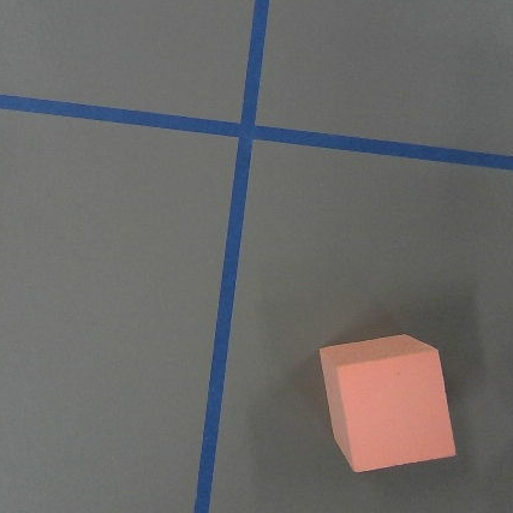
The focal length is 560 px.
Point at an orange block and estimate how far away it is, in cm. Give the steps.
Location: (387, 400)
Opposite edges: (376, 339), (398, 465)
Apparent size = √((398 − 376)² + (465 − 339)²) = 128 px
Actual size ≈ 7.7 cm
Distance from the camera = focal length × actual size ÷ apparent size = 560 × 7.7 ÷ 128 = 33.7 cm
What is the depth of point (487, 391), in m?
0.379
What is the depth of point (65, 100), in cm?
38.5
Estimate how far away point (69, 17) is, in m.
0.387
